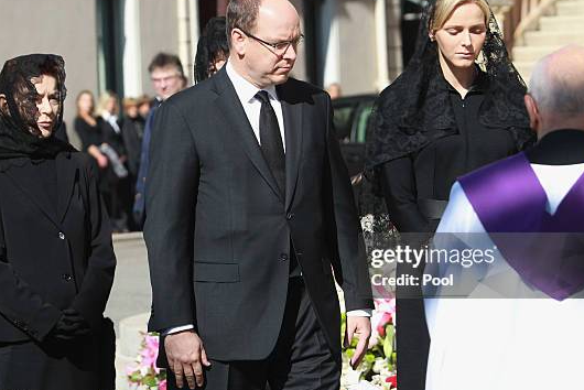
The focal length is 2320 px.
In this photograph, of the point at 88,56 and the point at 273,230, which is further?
the point at 88,56

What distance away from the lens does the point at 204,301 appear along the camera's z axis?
24.1 ft

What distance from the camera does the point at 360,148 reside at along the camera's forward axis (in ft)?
75.8

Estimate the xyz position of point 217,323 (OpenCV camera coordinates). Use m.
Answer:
(-0.24, 0.41, 7.36)

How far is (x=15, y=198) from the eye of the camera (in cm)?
835

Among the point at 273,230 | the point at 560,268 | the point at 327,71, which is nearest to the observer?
the point at 560,268

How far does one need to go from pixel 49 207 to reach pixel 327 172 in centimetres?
122

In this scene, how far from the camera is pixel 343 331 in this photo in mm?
11228

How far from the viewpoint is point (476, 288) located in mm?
5464

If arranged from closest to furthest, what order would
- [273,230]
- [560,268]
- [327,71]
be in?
1. [560,268]
2. [273,230]
3. [327,71]

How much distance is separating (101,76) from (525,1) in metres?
6.16

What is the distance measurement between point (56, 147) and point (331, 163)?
4.29 feet

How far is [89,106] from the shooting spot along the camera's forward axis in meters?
26.9

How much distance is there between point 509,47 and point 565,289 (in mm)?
23753

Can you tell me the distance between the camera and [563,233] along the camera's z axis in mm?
5361

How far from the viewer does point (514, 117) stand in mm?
8160

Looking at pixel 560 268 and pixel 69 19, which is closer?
pixel 560 268

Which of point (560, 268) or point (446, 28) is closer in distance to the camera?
point (560, 268)

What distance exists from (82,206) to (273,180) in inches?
51.7

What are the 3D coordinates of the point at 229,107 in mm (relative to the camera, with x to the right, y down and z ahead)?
(-199, -281, 7448)

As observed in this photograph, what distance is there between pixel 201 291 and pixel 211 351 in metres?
0.19

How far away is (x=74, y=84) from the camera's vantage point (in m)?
30.5

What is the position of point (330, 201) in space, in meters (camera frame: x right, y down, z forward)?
(0.13, 0.02, 7.69)
